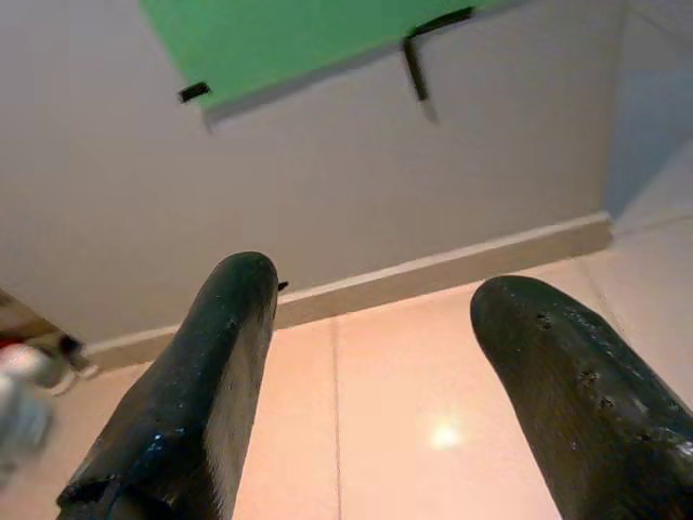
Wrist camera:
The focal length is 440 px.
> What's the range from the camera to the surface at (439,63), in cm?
61.9 centimetres
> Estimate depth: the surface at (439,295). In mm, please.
947 millimetres
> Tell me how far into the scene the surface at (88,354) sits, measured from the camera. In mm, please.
1144 millimetres
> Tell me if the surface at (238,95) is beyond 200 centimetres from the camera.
no
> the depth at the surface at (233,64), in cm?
61.1 centimetres
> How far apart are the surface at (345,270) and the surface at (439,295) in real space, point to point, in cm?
21.0 centimetres
